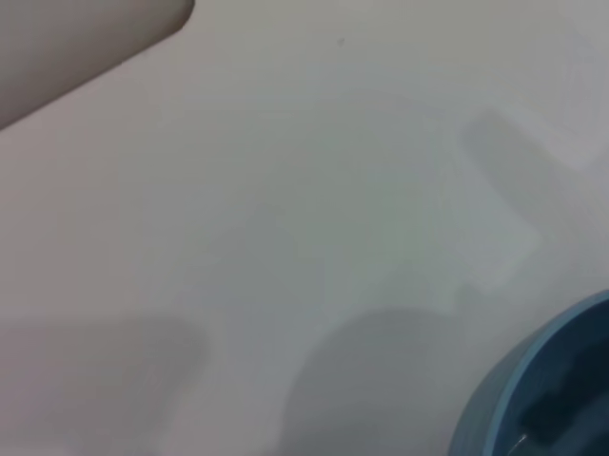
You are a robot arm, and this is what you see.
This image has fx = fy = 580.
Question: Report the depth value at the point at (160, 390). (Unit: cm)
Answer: 27.0 cm

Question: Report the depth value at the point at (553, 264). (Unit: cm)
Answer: 34.6 cm

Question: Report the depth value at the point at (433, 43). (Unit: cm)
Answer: 43.6 cm

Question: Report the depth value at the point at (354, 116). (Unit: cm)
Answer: 38.3 cm

